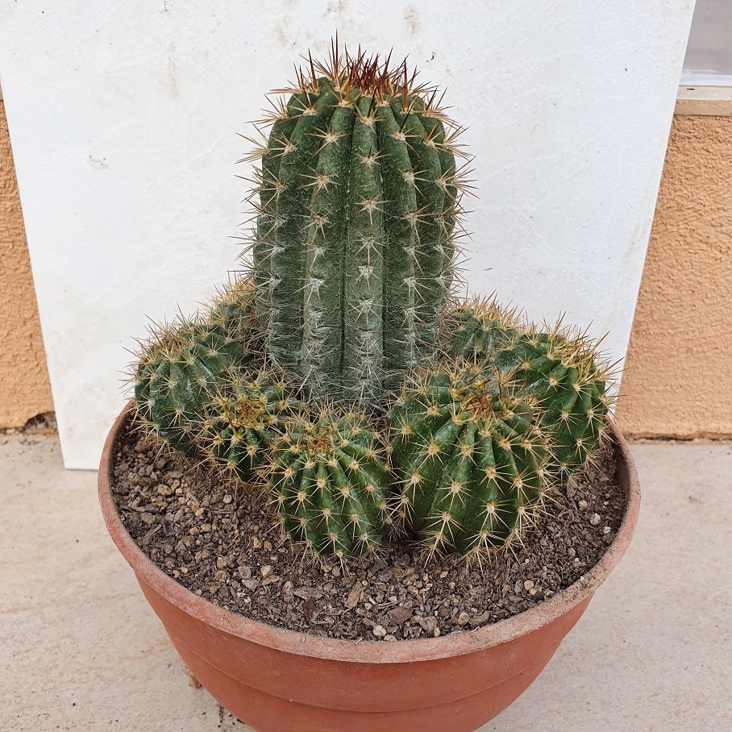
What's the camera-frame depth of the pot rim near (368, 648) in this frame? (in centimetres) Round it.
59cm
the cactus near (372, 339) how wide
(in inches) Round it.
10in
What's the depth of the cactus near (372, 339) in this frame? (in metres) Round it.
0.65m
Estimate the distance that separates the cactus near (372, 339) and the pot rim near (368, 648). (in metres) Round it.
0.17m
